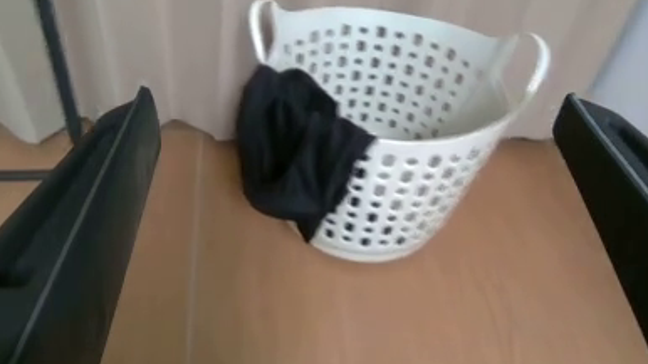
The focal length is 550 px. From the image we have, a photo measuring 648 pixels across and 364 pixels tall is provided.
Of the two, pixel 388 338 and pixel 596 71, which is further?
pixel 596 71

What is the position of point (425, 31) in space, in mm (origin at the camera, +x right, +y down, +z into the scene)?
(189, -285, 1003)

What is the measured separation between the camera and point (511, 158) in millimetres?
1257

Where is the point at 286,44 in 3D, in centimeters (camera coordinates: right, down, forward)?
(-6.7, -24.0, 93.0)

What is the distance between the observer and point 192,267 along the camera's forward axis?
95.0 cm

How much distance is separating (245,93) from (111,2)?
318 mm

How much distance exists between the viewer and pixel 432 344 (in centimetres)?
90.4

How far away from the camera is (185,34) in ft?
3.280

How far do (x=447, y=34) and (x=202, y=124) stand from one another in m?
0.530

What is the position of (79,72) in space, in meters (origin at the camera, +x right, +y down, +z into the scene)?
(-0.476, -0.212, 1.027)

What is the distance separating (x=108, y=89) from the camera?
1.010 metres

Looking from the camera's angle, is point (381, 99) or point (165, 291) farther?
point (381, 99)

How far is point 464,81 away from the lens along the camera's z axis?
3.278ft

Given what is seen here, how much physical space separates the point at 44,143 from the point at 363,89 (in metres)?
0.663

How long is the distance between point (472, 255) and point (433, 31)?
431 mm

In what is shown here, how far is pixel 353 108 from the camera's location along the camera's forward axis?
1.138 m

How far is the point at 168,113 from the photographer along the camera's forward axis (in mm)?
1139

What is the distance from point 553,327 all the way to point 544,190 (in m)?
0.346

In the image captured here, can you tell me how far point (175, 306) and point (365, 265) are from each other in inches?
13.20

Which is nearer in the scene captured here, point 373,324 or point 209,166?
point 373,324

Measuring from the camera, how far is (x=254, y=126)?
2.506ft
